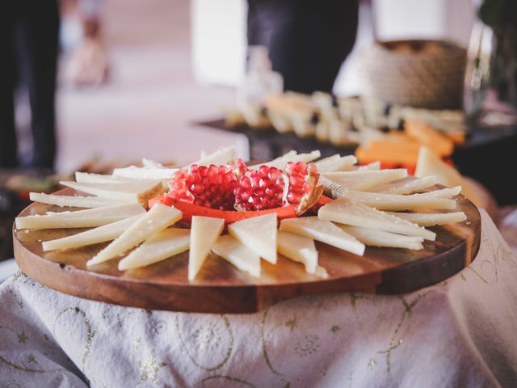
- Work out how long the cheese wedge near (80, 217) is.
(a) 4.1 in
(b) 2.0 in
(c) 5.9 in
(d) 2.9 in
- a
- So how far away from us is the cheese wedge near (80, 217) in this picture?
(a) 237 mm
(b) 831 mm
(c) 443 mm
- b
